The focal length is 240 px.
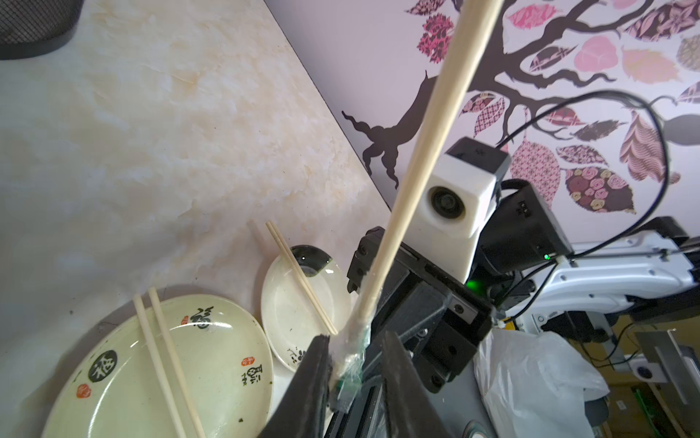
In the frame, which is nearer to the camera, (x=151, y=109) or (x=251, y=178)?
(x=151, y=109)

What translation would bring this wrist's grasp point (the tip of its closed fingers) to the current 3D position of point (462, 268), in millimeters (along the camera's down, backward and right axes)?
(-15, -64, 71)

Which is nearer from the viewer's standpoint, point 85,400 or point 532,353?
point 85,400

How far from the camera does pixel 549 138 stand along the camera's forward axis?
530 millimetres

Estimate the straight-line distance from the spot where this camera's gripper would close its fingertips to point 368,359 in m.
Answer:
0.037

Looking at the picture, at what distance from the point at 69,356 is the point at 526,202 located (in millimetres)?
351

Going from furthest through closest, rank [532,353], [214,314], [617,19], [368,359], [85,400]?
[532,353], [617,19], [214,314], [85,400], [368,359]

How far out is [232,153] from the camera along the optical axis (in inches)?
13.48

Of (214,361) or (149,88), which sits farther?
(149,88)

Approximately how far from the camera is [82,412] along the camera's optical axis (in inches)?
6.32

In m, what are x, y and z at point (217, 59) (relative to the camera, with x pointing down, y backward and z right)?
(-0.225, -0.391, -0.216)

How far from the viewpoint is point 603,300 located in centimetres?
31.5

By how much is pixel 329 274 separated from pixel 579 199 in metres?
0.584

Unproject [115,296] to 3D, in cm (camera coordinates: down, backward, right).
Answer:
(6.6, -19.9, -19.4)

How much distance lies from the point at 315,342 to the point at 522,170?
2.130 ft

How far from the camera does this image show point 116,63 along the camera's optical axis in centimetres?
26.8

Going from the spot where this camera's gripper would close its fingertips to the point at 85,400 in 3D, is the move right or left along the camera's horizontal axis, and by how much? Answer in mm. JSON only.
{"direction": "left", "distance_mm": 178}

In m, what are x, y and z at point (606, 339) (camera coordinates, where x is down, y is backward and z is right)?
(0.290, -0.581, 0.604)

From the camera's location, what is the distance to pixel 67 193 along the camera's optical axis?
201mm

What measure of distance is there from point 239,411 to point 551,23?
0.741 metres

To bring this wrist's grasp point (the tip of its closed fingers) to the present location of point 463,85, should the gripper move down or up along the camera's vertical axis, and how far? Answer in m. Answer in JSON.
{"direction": "up", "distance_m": 0.076}

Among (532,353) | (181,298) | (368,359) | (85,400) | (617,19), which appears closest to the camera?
(368,359)

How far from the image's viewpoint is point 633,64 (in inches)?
17.38

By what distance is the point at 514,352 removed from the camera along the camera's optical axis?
61.7 centimetres

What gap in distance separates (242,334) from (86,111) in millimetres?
251

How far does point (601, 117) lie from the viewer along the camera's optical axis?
48.4 centimetres

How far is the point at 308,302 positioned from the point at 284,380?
0.290 ft
